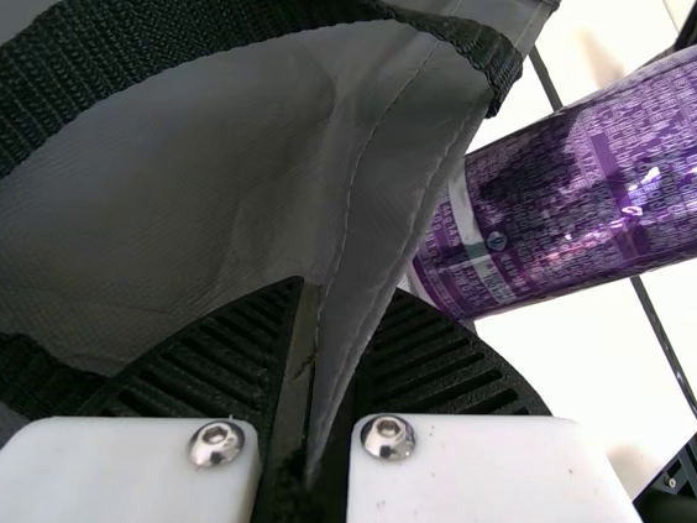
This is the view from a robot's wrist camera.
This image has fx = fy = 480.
I need to know if the spot at (670, 26) is closer than 1000 mm to the camera. Reply YES or NO.
YES

Estimate depth: the spot at (617, 299). No need to be exact.
about 466 mm

From the spot at (646, 435), how far is the spot at (617, 299)? No need to be exact.
about 130 mm

closer to camera: the spot at (646, 435) or the spot at (591, 62)?
the spot at (646, 435)

